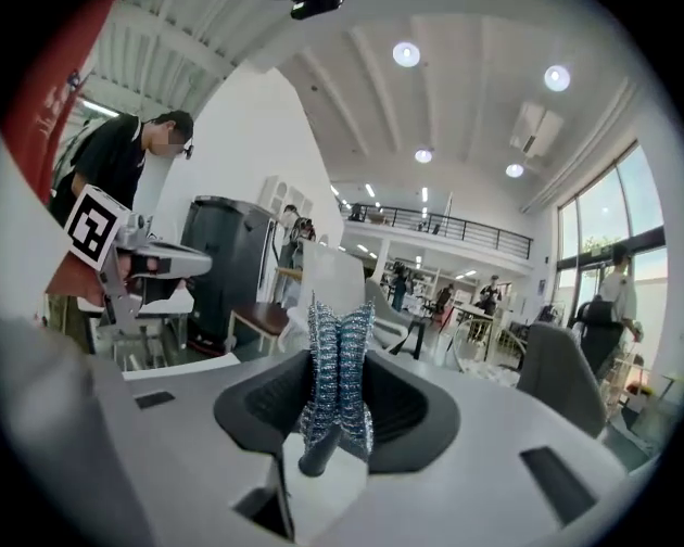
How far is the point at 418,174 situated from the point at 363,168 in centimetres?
204.2

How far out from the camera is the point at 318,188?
303.4 cm

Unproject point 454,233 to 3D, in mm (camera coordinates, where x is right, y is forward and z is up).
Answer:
(3341, 4271, 1179)

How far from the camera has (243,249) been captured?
3.141 feet

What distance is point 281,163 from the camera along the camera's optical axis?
2.177 m

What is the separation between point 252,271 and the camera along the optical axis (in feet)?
3.482

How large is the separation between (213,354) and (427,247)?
519.7cm

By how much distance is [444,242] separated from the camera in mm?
4289

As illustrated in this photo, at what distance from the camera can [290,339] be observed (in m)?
0.722

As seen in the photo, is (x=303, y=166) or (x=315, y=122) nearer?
(x=303, y=166)

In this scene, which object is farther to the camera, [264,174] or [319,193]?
[319,193]

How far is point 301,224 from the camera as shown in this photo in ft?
5.945

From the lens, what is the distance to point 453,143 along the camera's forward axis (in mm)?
3463

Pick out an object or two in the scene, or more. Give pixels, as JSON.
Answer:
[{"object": "blue-grey wire scrubber", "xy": [331, 360]}]

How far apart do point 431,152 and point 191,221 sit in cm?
514.9

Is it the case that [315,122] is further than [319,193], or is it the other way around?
[315,122]

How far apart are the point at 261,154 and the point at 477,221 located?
18.207ft

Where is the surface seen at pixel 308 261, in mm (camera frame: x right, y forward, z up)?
(-147, 719, 55)
